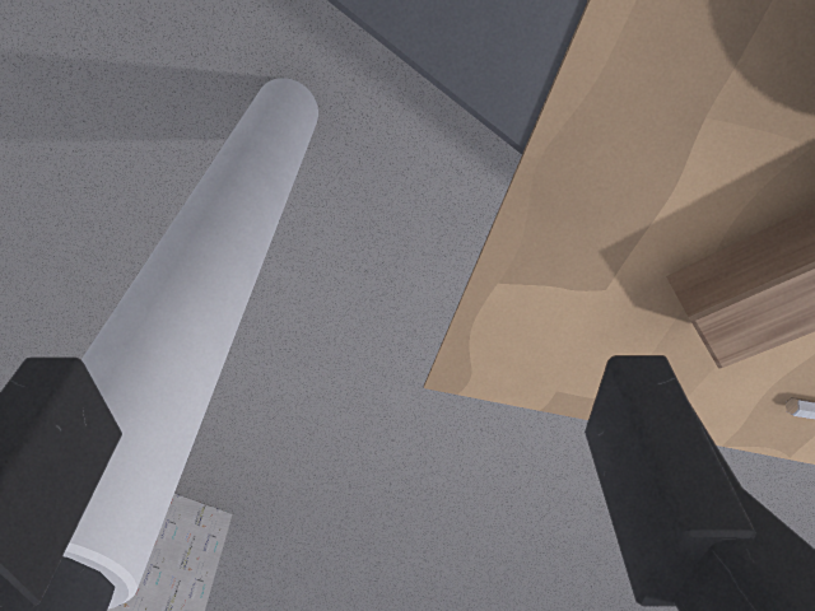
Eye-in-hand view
(1) For alignment with the block, is a left correction of the hand required? (yes/no)
Solution: no
(2) From the tips of the fingers, how far forward along the approach axis is the block? Use cm. Just the number.
Solution: 6.1
(3) Under 4 cm from my fingertips to pixel (490, 255)? (yes/no)
Solution: no
(4) Pixel (552, 29) is on the left or the right of the end effector?
Solution: right
(5) How far must the jaws travel forward to reach the level of pixel (158, 299)? Use cm. Just the number.
Solution: 24.9
(6) Is the gripper more to the left than pixel (158, 299) is? (yes/no)
Solution: no
